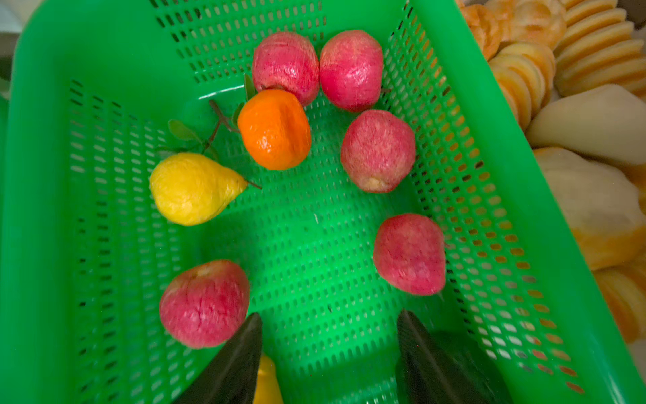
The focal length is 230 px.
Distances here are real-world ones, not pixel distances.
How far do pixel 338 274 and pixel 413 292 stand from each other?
6.4cm

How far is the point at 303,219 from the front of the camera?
205 mm

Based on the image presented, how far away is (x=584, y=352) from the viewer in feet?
0.348

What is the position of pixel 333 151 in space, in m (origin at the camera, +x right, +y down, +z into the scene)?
(0.002, -0.041, 0.220)

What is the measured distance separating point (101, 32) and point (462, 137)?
251mm

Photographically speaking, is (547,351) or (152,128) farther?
(152,128)

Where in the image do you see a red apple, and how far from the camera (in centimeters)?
(205, 304), 14.1 centimeters

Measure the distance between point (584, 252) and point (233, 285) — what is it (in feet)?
0.789

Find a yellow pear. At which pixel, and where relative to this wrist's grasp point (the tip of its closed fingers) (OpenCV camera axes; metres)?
(192,189), offset (-0.098, -0.055, 0.067)

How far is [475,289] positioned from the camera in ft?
0.522

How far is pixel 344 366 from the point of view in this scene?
0.181 m

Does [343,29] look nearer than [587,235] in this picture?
No

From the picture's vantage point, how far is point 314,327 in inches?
7.34

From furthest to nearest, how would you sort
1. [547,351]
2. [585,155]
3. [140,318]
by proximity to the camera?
[585,155], [140,318], [547,351]

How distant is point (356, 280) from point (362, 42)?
18.2 cm

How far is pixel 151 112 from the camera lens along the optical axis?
0.644ft

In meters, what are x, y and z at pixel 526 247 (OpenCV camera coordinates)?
(0.104, 0.026, 0.121)

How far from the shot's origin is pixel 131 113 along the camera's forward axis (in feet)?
0.586

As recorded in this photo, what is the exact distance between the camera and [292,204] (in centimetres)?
20.8
